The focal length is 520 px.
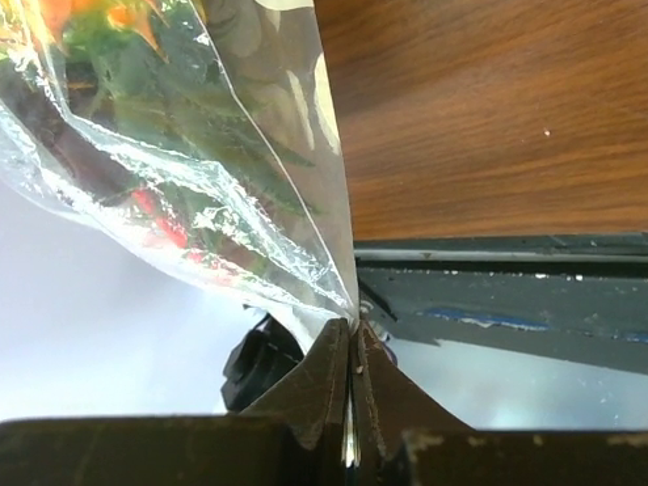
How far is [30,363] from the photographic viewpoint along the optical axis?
64.7 centimetres

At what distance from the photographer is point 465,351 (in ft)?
1.586

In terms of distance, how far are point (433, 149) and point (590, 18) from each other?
0.351ft

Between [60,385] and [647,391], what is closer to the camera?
[647,391]

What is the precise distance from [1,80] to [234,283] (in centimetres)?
9.7

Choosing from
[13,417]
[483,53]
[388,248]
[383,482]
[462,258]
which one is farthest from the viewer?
[13,417]

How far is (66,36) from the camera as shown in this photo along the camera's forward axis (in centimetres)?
16.3

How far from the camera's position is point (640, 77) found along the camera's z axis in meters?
0.172

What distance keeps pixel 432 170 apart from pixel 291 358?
10.99 inches

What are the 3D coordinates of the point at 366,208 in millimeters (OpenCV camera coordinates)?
(30, -23, 355)

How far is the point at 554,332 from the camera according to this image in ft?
1.162

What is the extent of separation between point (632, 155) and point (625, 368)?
0.681ft

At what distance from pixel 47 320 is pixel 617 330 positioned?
0.634m

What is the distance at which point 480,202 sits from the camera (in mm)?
281

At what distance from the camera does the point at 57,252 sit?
66.4cm

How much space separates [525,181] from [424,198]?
0.235ft

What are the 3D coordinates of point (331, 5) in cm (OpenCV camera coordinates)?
(0.3, -9.9, 21.9)

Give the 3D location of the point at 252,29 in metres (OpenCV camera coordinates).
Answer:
(-0.024, -0.072, 0.177)

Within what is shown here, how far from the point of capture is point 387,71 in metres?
0.234

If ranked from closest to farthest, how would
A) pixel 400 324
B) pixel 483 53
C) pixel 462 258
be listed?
pixel 483 53 < pixel 462 258 < pixel 400 324

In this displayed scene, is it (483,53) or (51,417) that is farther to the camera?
(51,417)

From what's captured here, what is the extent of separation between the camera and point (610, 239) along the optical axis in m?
0.254
